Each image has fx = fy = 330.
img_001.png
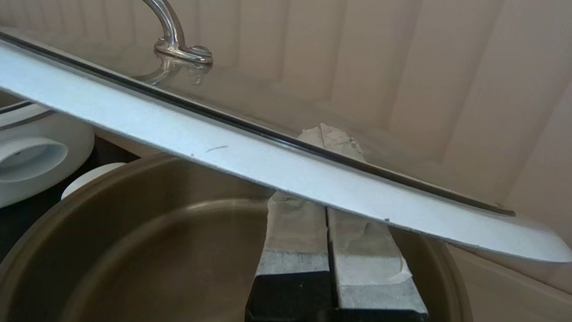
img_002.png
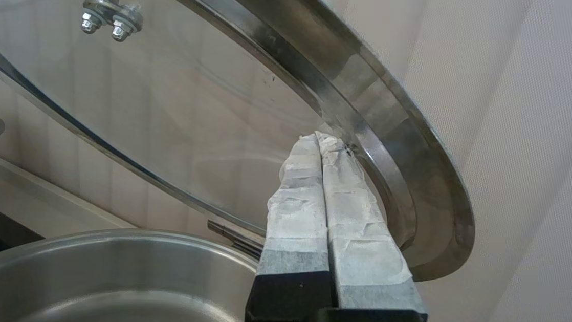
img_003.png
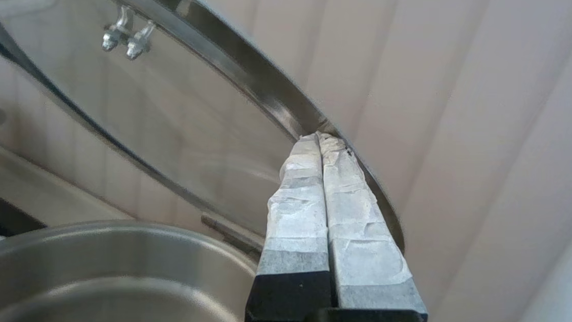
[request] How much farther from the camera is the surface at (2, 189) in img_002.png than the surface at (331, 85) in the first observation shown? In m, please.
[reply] 0.135
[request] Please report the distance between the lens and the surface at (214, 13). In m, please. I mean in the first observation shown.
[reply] 0.484
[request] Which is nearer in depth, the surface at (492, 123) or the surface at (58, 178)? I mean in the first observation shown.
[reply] surface at (492, 123)
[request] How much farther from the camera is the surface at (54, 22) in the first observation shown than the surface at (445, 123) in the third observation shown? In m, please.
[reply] 0.374
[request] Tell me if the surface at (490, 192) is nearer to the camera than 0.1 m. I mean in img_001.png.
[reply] no
